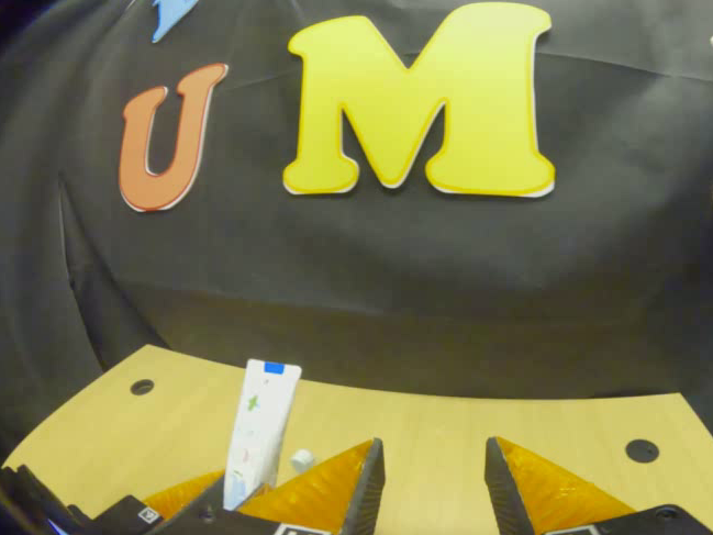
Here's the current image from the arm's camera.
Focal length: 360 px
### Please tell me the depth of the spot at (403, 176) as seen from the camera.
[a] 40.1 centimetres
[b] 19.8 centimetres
a

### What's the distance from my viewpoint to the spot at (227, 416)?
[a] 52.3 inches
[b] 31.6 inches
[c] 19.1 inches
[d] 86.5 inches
c

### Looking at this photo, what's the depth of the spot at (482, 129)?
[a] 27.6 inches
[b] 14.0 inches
b

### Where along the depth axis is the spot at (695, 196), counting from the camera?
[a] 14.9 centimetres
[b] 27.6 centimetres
b

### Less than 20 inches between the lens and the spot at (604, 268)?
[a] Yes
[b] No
a

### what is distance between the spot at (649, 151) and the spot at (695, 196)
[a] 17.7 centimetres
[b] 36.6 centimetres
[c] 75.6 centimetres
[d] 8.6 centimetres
d

